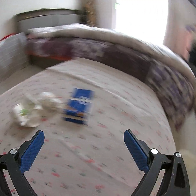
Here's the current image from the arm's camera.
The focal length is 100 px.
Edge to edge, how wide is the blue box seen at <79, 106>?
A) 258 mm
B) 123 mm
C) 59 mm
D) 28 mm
C)
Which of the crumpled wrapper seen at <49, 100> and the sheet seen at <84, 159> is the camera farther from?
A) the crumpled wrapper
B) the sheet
A)
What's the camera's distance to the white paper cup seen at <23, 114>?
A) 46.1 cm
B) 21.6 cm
B)
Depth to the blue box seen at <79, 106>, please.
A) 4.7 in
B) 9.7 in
B)
